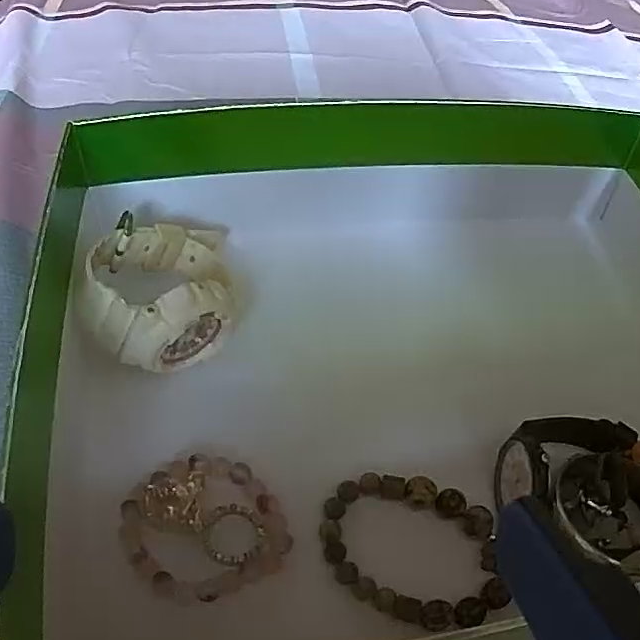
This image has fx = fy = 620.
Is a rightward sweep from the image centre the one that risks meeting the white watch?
no
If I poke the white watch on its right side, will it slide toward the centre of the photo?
no
